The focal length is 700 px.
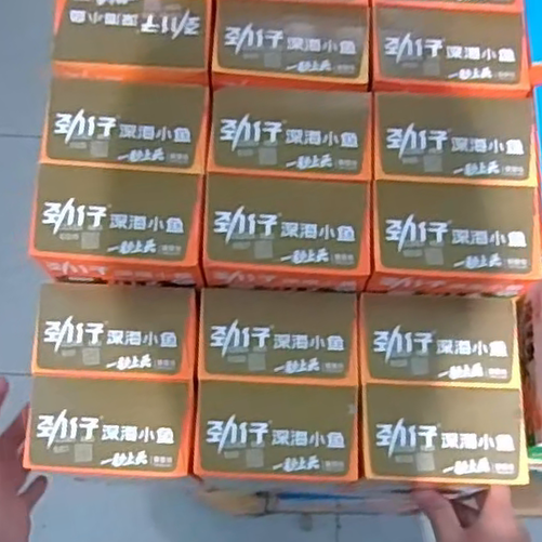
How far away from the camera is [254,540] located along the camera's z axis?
142.9 centimetres

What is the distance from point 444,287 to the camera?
0.521 metres

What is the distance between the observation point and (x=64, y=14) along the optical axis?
1.882 ft

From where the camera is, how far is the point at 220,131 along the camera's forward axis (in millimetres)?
530

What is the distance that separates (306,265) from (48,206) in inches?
7.47

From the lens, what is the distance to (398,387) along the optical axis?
0.511 m

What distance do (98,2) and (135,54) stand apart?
55mm

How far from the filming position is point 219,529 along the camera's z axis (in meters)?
1.430

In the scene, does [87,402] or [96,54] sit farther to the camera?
[96,54]

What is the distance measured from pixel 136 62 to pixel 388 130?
198mm

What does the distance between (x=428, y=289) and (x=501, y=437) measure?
0.397 feet

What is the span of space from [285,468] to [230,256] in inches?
6.18

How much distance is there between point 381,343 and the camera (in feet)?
1.717

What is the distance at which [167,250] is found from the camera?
1.649ft

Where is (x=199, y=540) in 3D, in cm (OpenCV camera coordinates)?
(-15.1, 57.1, 141.9)

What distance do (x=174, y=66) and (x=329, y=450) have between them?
0.312 metres

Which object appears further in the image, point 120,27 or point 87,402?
point 120,27

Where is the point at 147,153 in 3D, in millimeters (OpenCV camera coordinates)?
(-90, -84, 530)

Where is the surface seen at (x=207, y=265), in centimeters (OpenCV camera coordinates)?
(-4.5, -0.2, 50.3)

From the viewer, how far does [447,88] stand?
0.555 metres
